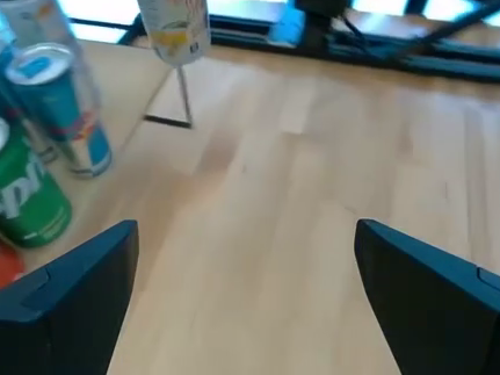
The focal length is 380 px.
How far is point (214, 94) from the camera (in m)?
0.672
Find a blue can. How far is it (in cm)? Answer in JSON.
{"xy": [53, 94], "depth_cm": 30.7}
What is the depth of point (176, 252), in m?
0.503
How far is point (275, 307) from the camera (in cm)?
45.0
